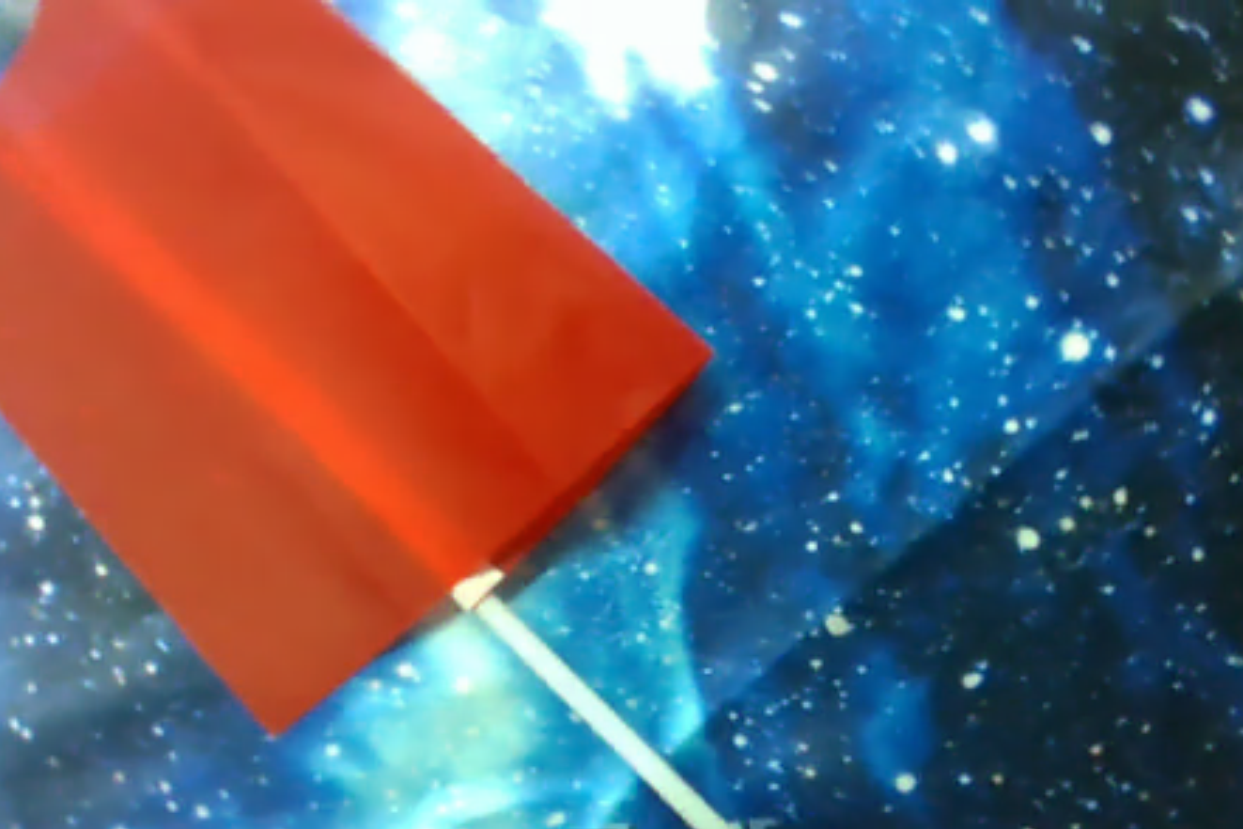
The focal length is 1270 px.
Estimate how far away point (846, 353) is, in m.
0.28
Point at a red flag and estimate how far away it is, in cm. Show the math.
Position in the image: (319, 356)
Edges: (14, 65), (508, 559)
Apparent span = sqrt((508 - 14)^2 + (559 - 65)^2) = 699 px
Physical span: about 15.1 cm
Distance = focal length * physical span / apparent span = 1270 * 15.1 / 699 = 27.4 cm
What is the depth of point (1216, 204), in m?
0.28
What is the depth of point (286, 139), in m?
0.27
